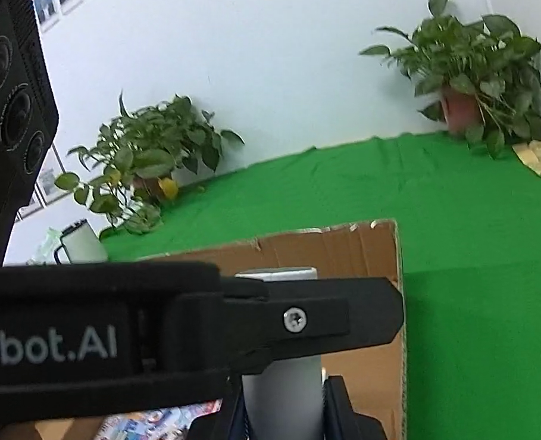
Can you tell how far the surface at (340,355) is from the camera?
roughly 0.287 m
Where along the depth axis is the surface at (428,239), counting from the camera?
roughly 0.436 m
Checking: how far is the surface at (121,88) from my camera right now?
roughly 1.125 m
